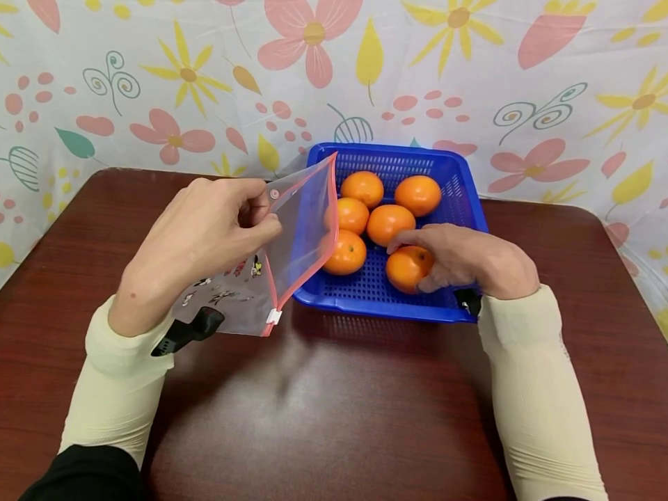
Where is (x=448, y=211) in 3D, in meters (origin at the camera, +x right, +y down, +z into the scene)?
(0.189, -0.072, 0.571)

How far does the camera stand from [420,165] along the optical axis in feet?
2.00

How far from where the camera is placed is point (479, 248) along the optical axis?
1.178 feet

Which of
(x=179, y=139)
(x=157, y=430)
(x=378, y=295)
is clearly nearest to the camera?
(x=157, y=430)

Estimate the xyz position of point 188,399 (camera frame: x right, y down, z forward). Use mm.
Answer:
(-187, 212, 408)

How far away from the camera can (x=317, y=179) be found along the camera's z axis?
416mm

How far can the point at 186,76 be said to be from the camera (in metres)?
0.47

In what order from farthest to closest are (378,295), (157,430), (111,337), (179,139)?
1. (179,139)
2. (378,295)
3. (157,430)
4. (111,337)

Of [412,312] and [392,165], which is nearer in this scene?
[412,312]

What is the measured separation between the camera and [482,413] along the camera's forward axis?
436 millimetres

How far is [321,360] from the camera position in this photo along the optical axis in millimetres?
455

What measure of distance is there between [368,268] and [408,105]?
0.29 m

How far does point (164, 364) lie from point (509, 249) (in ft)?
1.18

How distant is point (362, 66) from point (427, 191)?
239 millimetres

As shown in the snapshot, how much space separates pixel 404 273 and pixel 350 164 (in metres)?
0.26

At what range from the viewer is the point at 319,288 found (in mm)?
517

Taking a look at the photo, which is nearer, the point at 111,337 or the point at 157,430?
the point at 111,337

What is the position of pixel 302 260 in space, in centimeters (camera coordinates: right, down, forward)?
(-3.6, 1.2, 37.1)

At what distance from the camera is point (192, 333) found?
0.30 m

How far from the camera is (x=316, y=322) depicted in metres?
0.49

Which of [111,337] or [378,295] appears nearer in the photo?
[111,337]

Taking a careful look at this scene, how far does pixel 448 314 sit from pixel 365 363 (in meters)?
0.14

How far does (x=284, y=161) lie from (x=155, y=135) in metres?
0.24
